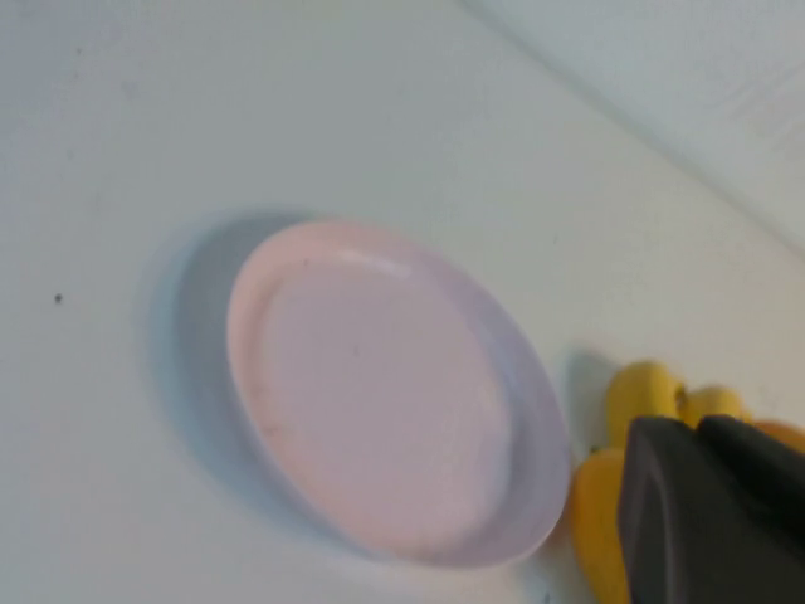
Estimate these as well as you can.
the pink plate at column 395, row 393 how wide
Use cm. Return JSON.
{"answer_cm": 18.1}
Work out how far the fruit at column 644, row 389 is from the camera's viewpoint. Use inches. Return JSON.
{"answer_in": 16.6}
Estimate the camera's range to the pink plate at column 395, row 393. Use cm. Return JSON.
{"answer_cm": 36.4}
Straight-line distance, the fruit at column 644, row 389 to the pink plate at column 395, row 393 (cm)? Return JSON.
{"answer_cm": 14.9}
